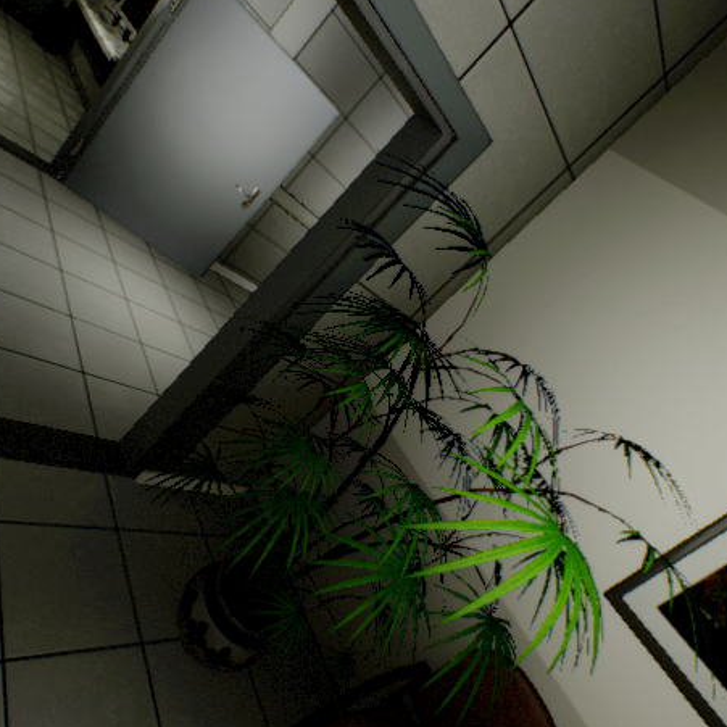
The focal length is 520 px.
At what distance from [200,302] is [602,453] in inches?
146

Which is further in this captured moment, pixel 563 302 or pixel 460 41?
pixel 563 302

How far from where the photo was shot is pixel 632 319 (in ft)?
7.19

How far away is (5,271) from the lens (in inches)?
111

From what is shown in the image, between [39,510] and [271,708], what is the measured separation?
1.27m

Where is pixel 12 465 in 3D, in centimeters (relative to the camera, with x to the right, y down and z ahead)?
(-144, 41, 196)

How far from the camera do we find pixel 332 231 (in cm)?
212

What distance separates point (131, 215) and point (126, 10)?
4.16 meters

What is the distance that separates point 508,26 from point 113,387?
2506mm

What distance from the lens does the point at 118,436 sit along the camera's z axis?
2571 mm

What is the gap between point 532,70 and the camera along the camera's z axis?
1.95 metres

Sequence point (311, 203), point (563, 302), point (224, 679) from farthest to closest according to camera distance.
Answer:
point (311, 203), point (563, 302), point (224, 679)

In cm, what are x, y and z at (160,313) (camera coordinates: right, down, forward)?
(-161, -39, 393)

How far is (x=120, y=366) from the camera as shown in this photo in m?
3.02

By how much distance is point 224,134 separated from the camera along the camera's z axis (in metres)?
4.40

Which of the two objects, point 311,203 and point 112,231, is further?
point 311,203

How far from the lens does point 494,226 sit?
246 centimetres

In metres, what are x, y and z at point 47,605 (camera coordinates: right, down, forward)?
(-1.11, 0.85, 1.69)

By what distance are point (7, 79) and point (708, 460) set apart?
669cm

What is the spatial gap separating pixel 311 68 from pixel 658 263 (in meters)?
3.81

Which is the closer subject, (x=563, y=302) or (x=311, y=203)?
(x=563, y=302)

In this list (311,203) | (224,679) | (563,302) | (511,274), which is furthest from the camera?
(311,203)

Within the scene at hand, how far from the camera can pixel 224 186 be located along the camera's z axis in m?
4.64
